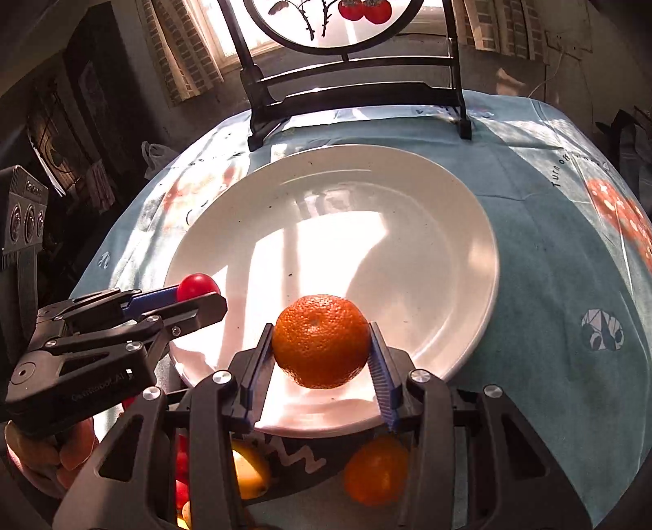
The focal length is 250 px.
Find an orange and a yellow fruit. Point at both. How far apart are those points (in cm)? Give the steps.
Orange: at (322, 335), depth ≈ 10.0 cm
Yellow fruit: at (252, 468), depth ≈ 9.3 cm
Difference across the image ≈ 8.3 cm
Depth difference = 10.0 − 9.3 = 0.7 cm
Total distance = √(difference across the image² + depth difference²) = √(8.3² + 0.7²) = 8.3 cm
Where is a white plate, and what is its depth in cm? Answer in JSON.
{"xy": [377, 227], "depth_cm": 20.0}
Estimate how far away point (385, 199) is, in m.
0.214
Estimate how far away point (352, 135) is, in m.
0.324
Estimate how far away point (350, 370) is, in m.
0.100
